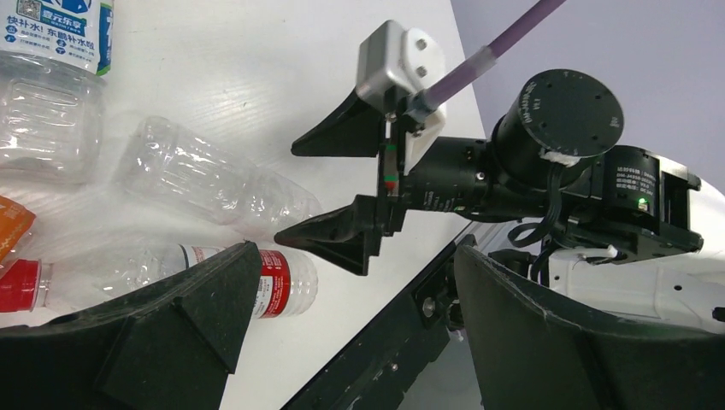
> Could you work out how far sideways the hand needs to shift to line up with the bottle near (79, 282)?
left: 20.7 cm
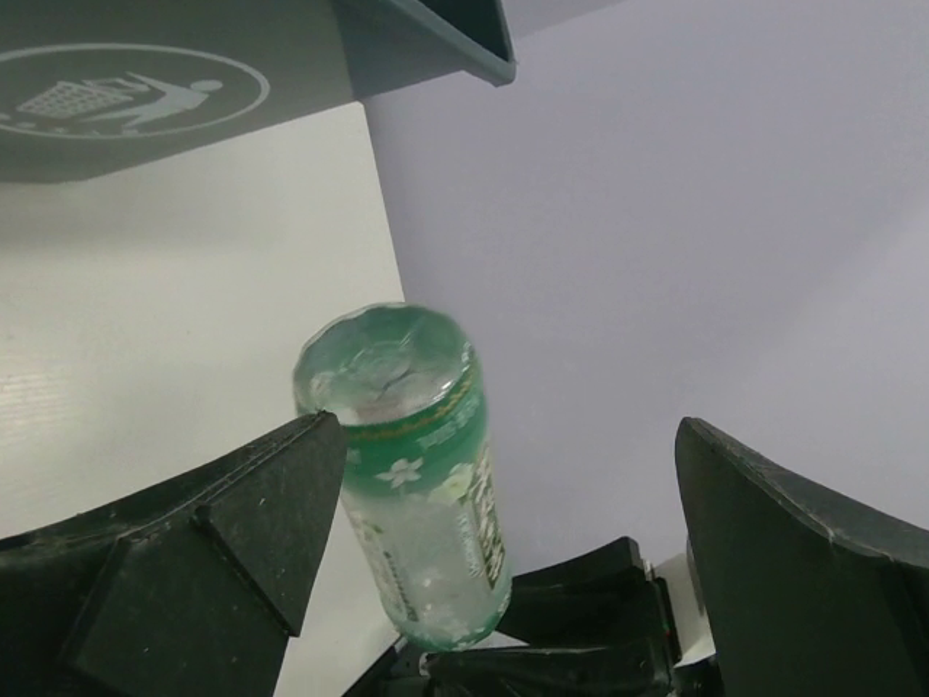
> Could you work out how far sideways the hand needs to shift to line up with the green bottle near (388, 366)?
left: 4.3 cm
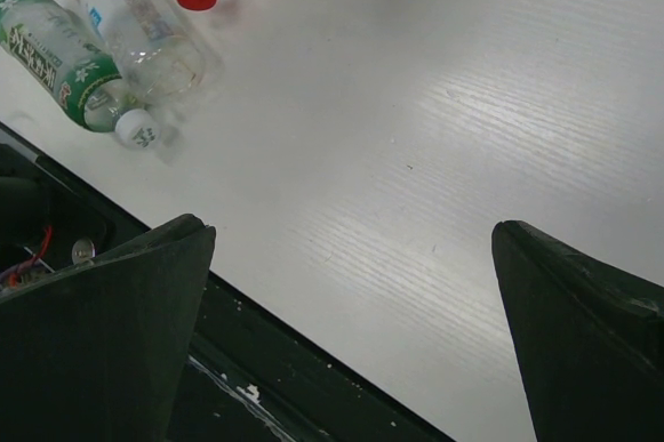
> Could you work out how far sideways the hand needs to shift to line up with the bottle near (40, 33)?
left: 27.7 cm
